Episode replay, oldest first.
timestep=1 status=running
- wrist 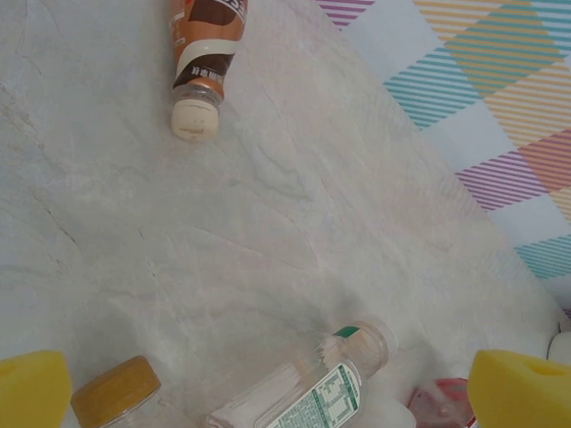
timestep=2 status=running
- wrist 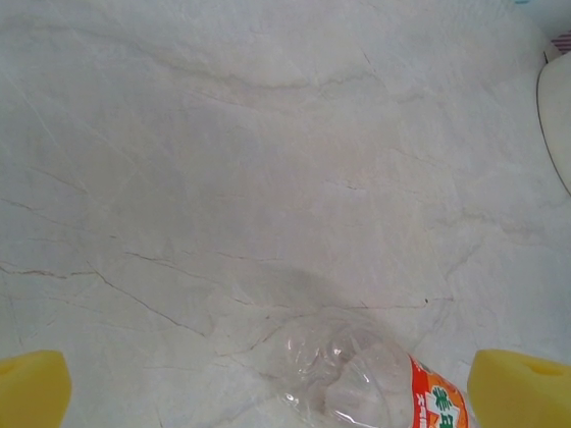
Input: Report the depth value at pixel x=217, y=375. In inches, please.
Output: 7.5
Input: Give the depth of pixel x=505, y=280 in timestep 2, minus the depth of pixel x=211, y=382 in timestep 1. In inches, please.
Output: 4.7
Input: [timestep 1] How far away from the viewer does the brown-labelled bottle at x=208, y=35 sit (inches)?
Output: 10.9
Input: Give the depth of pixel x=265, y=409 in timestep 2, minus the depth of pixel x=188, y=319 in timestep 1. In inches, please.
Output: -2.0
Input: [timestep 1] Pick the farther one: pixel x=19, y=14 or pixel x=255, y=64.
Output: pixel x=255, y=64
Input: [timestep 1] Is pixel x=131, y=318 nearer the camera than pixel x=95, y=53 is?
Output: Yes
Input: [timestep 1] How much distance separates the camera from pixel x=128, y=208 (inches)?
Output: 9.9
